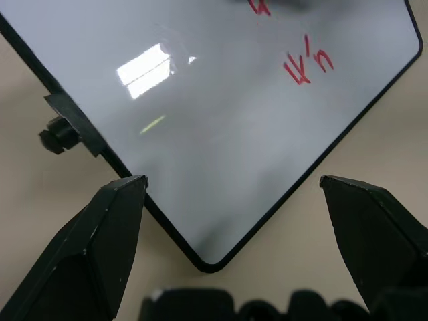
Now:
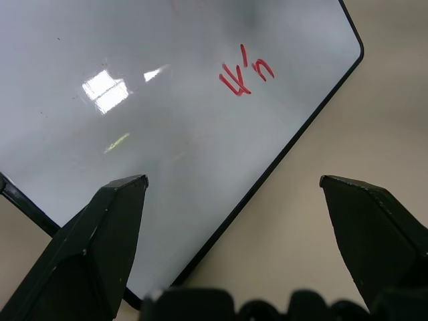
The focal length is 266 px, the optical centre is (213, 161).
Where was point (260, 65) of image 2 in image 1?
[321, 56]
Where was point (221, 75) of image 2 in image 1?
[285, 63]
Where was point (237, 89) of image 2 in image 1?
[299, 78]
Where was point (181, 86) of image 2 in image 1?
[249, 71]
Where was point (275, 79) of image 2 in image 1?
[335, 71]
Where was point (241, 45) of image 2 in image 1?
[305, 35]
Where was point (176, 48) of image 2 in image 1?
[247, 35]
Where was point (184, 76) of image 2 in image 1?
[252, 62]
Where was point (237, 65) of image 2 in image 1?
[300, 55]
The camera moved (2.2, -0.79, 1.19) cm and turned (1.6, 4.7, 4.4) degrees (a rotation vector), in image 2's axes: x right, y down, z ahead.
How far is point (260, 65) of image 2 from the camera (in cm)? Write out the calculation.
Same point in image 1: (321, 56)
Lens distortion: small
With the camera's turn undone = (321, 56) rotated by (-1.6, -4.7, -4.4) degrees = (288, 60)
Shift in x = 288 − 260 = 28 px
Pixels from centre = 288 − 213 = 75 px
Depth = (focal length × move right − pixels from centre × move ahead) ÷ shift = (266 × 2.2 − 75 × 1.19) ÷ 28 = (585.2 − 89.25) ÷ 28 = 495.95 ÷ 28 = 17.7 cm
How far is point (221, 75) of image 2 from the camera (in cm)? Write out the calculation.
Same point in image 1: (285, 63)
Lens distortion: small
With the camera's turn undone = (285, 63) rotated by (-1.6, -4.7, -4.4) degrees = (254, 69)
Shift in x = 254 − 221 = 33 px
Pixels from centre = 254 − 213 = 41 px
Depth = (focal length × move right − pixels from centre × move ahead) ÷ shift = (266 × 2.2 − 41 × 1.19) ÷ 33 = (585.2 − 48.79) ÷ 33 = 536.41 ÷ 33 = 16.3 cm
